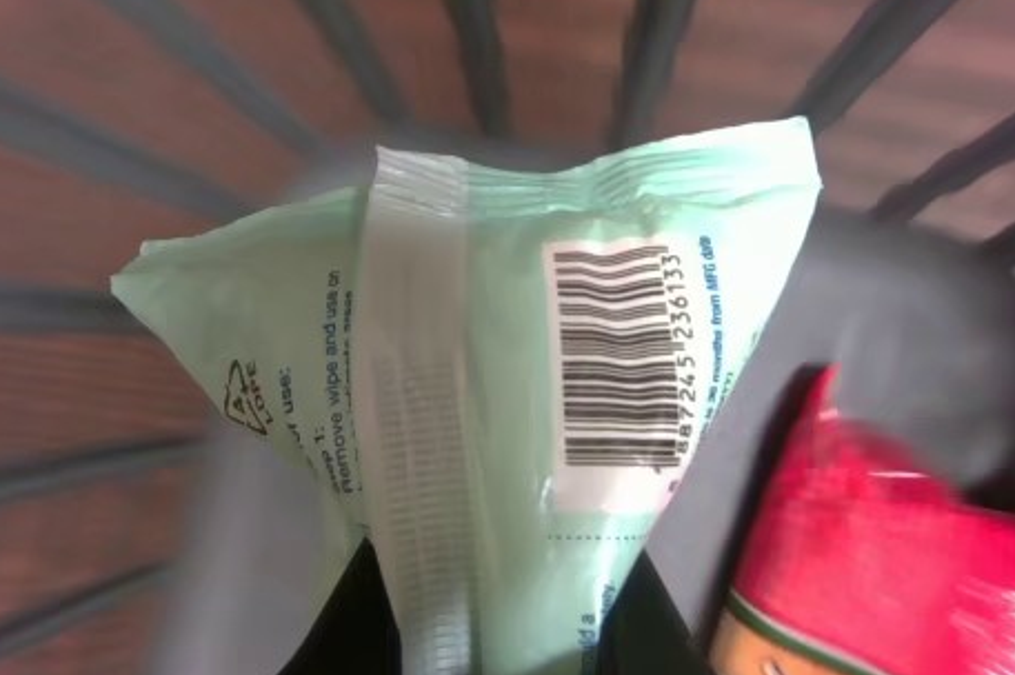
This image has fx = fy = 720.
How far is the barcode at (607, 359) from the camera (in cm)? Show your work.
Physical size: about 1.1 cm
Opposite edges: (560, 363), (675, 355)
Size in the image = sqrt((675 - 560)^2 + (363 - 355)^2) = 115 px
Depth = focal length * physical size / size in the image = 720 * 1.1 / 115 = 6.9 cm
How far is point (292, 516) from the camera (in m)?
0.217
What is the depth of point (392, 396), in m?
0.066
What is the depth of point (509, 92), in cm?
17.7
